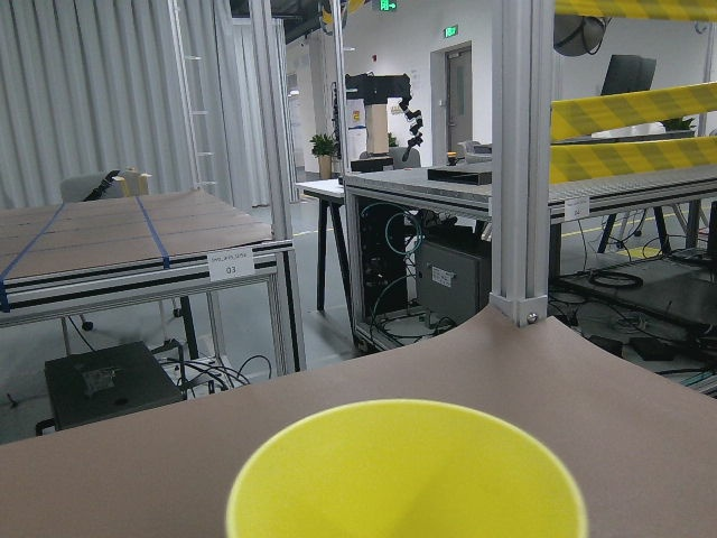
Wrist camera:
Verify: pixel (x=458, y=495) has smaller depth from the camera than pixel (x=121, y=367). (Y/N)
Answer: Y
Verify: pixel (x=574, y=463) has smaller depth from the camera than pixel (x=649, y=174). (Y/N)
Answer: Y
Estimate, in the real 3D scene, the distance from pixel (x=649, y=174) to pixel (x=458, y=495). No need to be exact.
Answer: 58 inches
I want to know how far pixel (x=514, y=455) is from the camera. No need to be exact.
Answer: 7 inches
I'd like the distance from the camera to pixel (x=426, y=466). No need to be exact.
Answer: 8 inches
